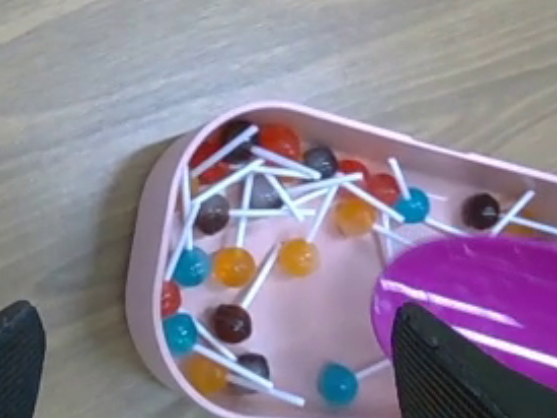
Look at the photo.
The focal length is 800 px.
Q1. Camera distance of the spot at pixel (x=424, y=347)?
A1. 127 millimeters

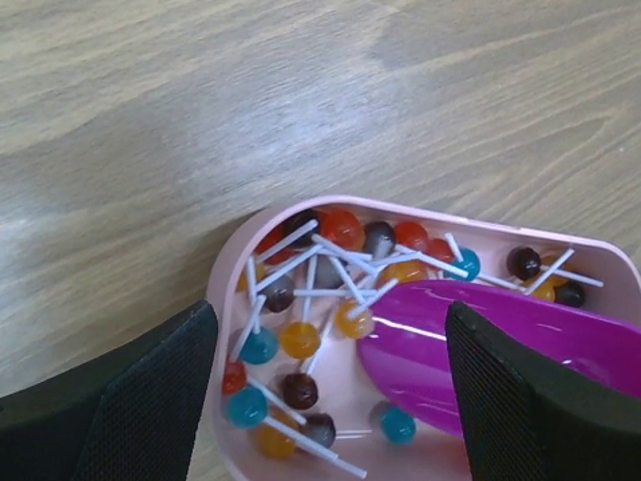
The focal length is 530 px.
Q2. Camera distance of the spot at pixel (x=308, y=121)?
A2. 208 millimeters

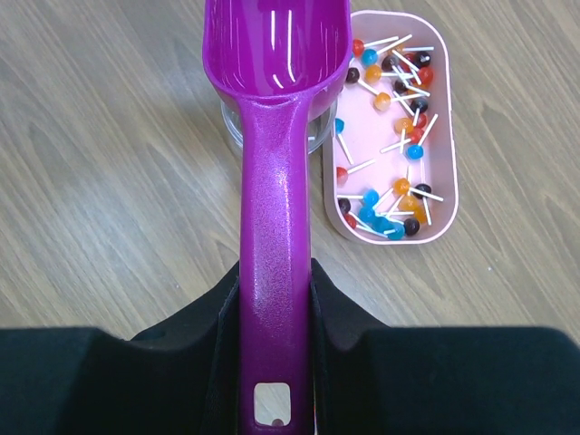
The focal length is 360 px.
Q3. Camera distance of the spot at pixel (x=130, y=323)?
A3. 279 millimeters

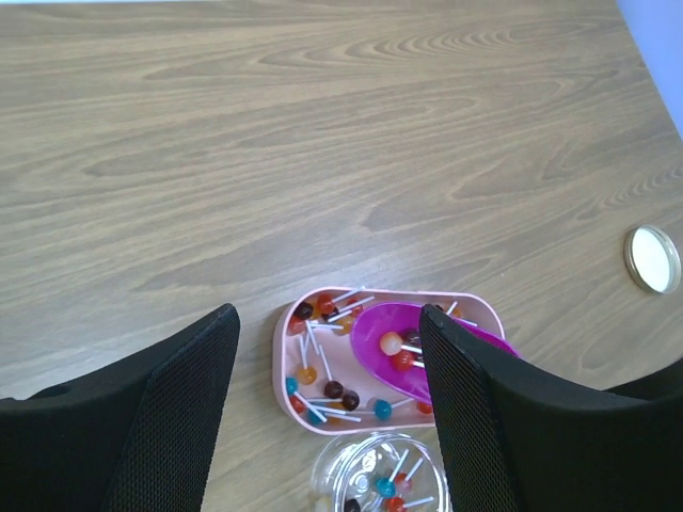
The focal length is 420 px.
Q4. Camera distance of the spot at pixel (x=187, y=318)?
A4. 302 millimeters

